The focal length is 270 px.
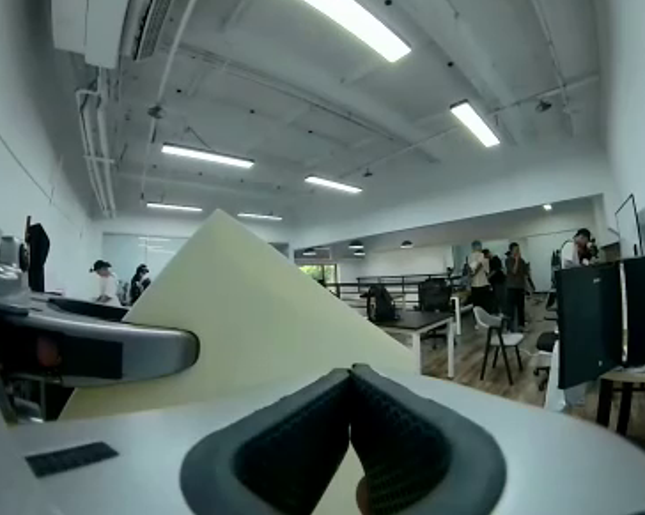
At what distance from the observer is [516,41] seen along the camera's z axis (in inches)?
65.56

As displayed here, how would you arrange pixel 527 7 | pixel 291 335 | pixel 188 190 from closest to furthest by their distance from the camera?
pixel 291 335 → pixel 527 7 → pixel 188 190

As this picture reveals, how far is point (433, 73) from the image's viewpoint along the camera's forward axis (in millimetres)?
2445

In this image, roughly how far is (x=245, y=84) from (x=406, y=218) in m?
3.792

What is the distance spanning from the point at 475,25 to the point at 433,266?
14.132 ft

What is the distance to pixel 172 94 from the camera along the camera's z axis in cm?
300.4

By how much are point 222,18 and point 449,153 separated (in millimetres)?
4088

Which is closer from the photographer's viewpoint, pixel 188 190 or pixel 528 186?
pixel 528 186

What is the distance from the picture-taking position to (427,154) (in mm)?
4423

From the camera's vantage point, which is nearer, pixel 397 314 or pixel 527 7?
pixel 527 7

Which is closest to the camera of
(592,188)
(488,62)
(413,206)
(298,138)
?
(488,62)

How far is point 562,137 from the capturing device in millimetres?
2870

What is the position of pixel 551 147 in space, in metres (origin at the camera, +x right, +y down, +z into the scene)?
(3.498, -1.645, 3.029)

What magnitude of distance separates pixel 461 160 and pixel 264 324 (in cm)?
513.6

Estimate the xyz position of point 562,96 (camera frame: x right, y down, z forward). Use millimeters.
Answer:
(2619, -1751, 1949)

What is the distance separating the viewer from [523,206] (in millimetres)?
3492

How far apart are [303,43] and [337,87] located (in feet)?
2.404

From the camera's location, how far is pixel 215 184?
5.916 metres

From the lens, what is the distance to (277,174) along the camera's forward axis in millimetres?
5655

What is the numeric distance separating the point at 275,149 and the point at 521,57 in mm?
4080

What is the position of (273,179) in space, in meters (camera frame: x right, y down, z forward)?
(-1.111, -1.729, 5.827)

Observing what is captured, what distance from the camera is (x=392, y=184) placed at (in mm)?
5361

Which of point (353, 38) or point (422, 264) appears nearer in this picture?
point (353, 38)
